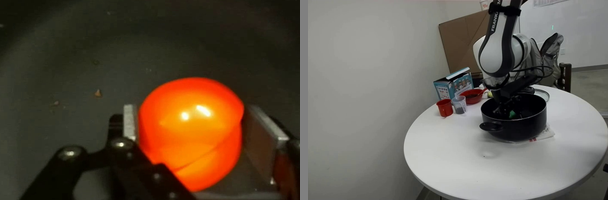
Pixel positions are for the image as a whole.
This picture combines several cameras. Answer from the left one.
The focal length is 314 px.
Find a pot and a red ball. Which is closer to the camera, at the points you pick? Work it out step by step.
Pot: at (40, 62), depth ≈ 18.9 cm
Red ball: at (191, 131), depth ≈ 14.9 cm
Depths: 14.9 < 18.9
Closer to the camera: red ball
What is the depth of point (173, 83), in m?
0.164
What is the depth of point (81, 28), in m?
0.184
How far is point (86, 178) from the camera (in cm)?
11.2
